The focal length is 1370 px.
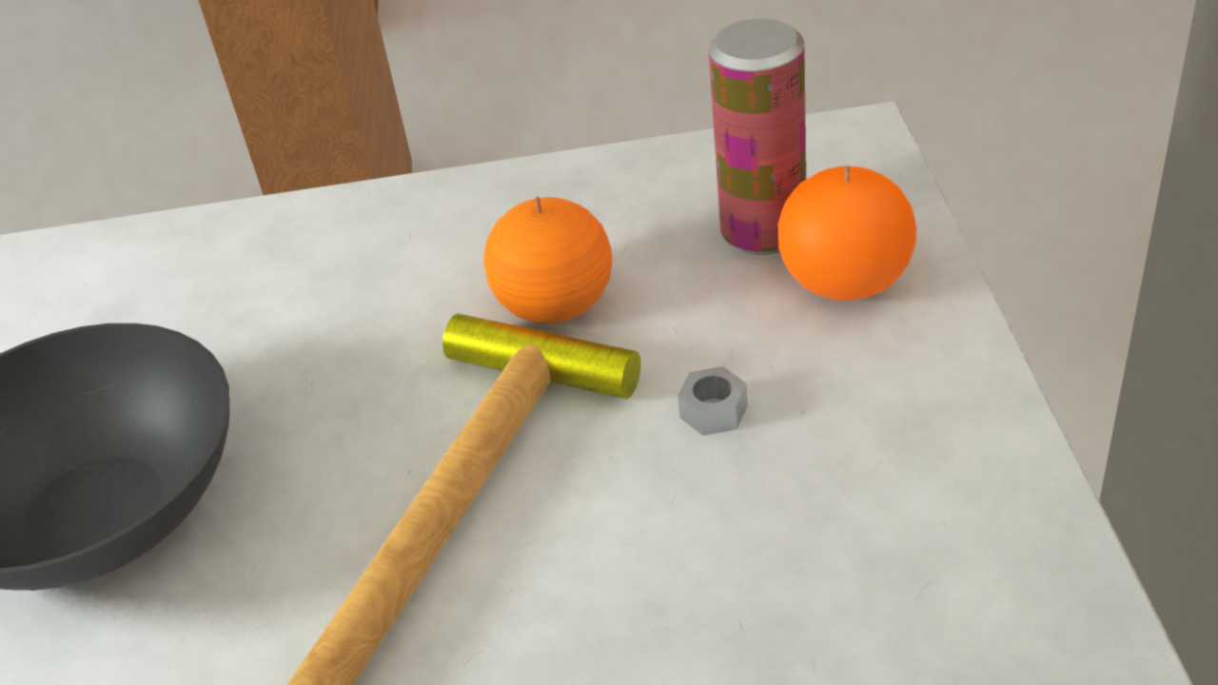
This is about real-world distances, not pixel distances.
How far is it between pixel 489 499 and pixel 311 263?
0.817ft

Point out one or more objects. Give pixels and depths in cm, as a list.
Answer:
- hammer [461,476]: 68.6 cm
- can [757,127]: 76.6 cm

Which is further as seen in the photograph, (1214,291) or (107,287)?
(1214,291)

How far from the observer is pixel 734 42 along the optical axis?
2.488 ft

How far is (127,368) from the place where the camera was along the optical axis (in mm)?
760

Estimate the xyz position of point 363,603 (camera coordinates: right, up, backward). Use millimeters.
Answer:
(-112, -120, -629)

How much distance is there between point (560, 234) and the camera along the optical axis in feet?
2.494

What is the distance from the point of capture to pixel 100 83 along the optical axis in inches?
116.65

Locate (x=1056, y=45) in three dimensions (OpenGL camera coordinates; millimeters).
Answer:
(870, 578, -2666)

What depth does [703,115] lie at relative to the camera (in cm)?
261.2

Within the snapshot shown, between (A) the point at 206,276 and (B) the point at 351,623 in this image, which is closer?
(B) the point at 351,623

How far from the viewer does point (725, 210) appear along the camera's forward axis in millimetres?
820

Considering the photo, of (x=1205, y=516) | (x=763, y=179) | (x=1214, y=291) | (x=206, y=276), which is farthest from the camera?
(x=1205, y=516)

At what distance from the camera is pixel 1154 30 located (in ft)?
8.749

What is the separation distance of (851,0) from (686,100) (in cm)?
49.2

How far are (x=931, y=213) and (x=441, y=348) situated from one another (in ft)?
1.019

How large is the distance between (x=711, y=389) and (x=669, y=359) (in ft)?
0.137

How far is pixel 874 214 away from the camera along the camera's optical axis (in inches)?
29.25
